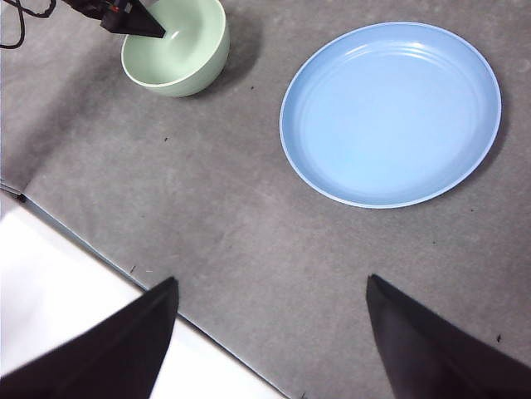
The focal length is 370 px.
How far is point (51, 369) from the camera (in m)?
0.07
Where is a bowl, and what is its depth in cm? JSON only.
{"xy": [176, 46], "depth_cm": 50.7}
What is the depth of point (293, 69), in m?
0.43
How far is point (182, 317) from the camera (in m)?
0.38
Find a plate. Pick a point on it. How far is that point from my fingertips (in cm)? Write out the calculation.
Where the fingertips would meet: pixel (275, 288), depth ≈ 12.3 cm
Plate: pixel (390, 113), depth ≈ 37.4 cm
Forward = object depth - fingertip depth = 37.4 - 12.3 = 25.1 cm
Right of the fingertips ≈ 11.7 cm
Down from the fingertips ≈ -11.4 cm
Distance = √(forward² + right² + down²) = √(25.1² + 11.7² + (-11.4)²) = 29.9 cm
